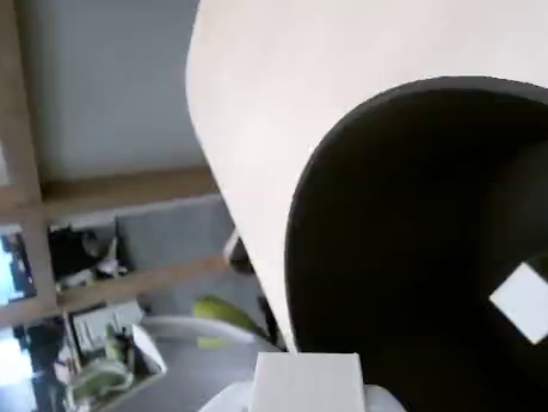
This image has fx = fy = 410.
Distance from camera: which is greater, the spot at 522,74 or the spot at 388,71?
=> The spot at 388,71.
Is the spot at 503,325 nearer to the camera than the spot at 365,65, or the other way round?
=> The spot at 503,325.
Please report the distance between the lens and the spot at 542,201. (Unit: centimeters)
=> 17.0 centimeters.
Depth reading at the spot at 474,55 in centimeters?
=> 18.3 centimeters.
